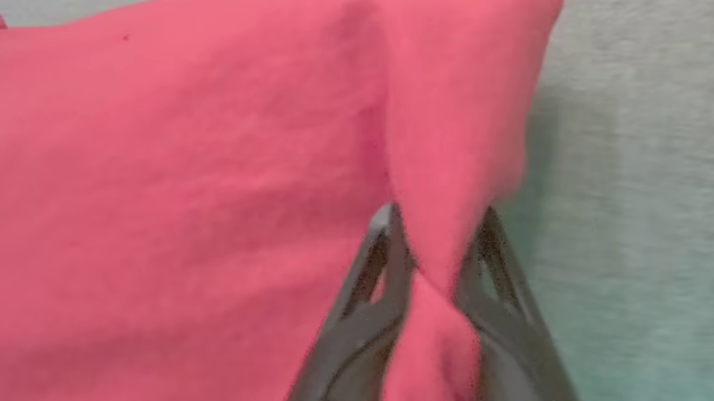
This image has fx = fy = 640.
How far does the camera sit from the spot at (560, 108) in mm?
Answer: 152 mm from the camera.
From this vantage point, how far off is the spot at (116, 31) in mm?
Answer: 159 mm.
I want to know how far the spot at (50, 358) is from the camera. [mm]
Answer: Roughly 116 mm from the viewpoint.
is the spot at (34, 103) more distant from the lens than the spot at (688, 267)
Answer: yep
What depth does the camera see the spot at (650, 111) at in mm?
Answer: Depth: 144 mm.
From where this photo was taken, how far away is the spot at (606, 246) in mm?
Answer: Its depth is about 128 mm.
